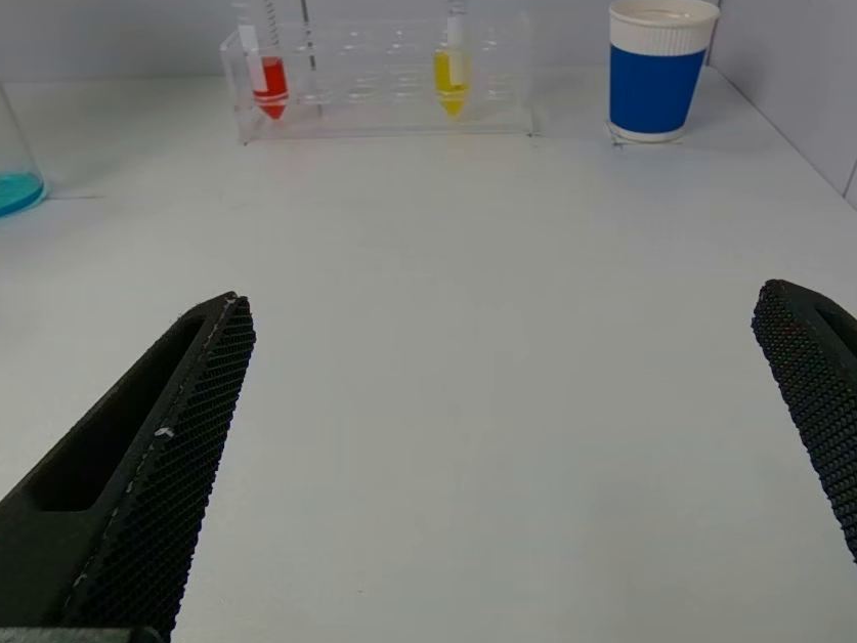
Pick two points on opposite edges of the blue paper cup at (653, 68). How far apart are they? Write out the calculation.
True span ≈ 6.3 cm
Edges: (611, 68), (700, 69)
Span in the image = √((700 − 611)² + (69 − 68)²) = 89 px
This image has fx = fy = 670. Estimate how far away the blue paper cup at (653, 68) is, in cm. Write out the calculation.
Distance = focal length × true span ÷ span in the image = 670 × 6.3 ÷ 89 = 47.4 cm
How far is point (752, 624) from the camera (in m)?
0.214
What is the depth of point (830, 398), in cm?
9.8
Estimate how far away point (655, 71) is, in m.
0.475
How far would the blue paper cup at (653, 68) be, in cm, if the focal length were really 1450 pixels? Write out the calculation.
Distance = focal length × true span ÷ span in the image = 1450 × 6.3 ÷ 89 = 102.6 cm
